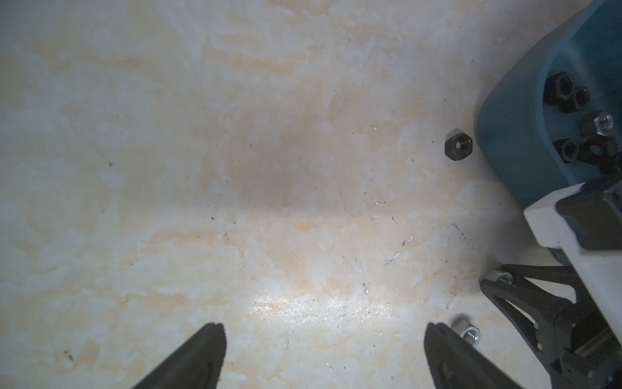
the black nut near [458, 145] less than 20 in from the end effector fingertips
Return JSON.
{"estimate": true}
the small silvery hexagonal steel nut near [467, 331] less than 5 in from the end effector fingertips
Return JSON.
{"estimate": false}
